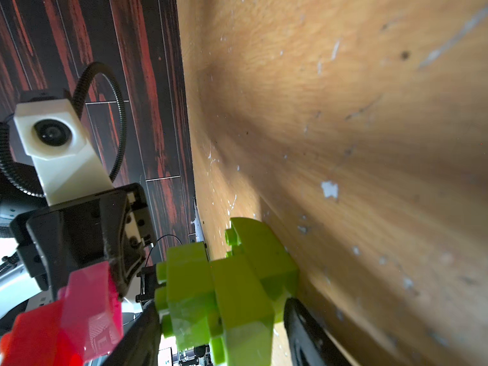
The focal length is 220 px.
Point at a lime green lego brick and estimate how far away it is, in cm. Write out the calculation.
Position in the image: (244, 302)
Edge pixels: (221, 319), (273, 310)
Size in the image = √((273 - 221)² + (319 - 310)²) = 53 px
Physical size ≈ 1.8 cm
Depth = focal length × physical size / size in the image = 220 × 1.8 / 53 = 7.5 cm
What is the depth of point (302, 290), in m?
0.090
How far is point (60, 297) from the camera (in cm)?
11.1
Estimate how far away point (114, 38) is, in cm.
54.2
